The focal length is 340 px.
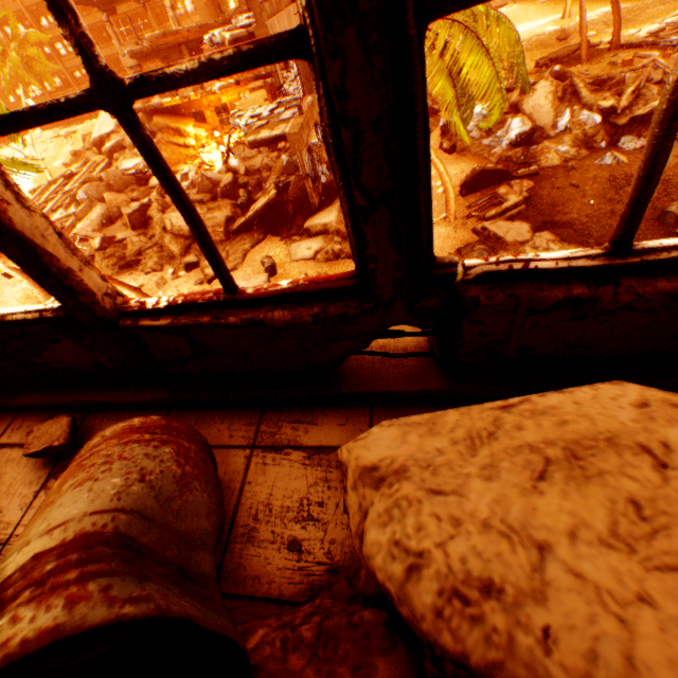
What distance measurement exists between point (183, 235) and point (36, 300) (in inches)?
363

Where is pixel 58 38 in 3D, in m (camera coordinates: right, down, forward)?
(-35.13, -37.65, 42.50)

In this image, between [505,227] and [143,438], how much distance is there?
13.0m

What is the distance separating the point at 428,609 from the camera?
0.65 m

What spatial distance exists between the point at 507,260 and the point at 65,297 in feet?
5.94

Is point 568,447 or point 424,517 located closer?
point 424,517

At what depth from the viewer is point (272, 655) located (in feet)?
2.83

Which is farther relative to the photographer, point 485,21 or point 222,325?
point 485,21

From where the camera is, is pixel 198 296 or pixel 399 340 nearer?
pixel 198 296

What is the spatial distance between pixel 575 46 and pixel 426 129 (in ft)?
129

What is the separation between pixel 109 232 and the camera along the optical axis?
2023 centimetres

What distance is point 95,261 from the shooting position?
1714 cm

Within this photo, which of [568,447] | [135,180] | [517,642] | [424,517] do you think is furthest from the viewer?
[135,180]

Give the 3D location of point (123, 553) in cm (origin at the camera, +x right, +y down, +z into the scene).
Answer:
(-45, 45, 71)

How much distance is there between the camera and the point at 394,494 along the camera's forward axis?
2.78 ft

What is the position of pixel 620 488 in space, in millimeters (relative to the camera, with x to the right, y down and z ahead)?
(631, 336, 761)

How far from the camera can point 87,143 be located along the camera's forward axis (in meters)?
34.9

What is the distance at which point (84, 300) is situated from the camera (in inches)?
59.0

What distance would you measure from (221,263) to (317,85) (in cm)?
72

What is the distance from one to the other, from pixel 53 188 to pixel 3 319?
1518 inches

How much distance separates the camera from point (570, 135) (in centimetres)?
1555

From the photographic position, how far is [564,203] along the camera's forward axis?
13.6m

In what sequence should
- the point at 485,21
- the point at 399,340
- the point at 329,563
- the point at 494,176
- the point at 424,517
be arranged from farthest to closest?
the point at 494,176 → the point at 485,21 → the point at 399,340 → the point at 329,563 → the point at 424,517
